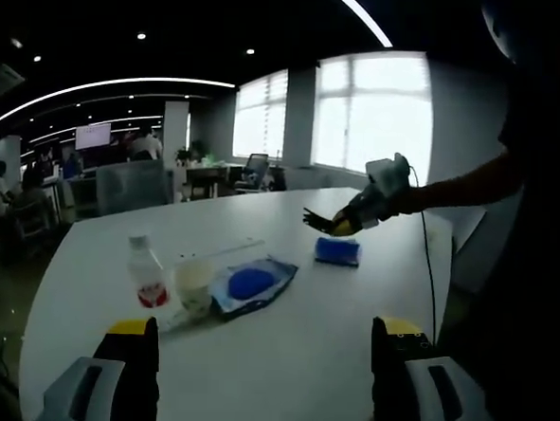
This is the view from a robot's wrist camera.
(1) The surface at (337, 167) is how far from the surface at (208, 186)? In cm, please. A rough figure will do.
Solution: ~211 centimetres
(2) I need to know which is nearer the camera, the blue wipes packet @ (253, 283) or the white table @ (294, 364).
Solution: the white table
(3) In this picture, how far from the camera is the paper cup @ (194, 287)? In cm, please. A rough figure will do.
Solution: ~29 centimetres
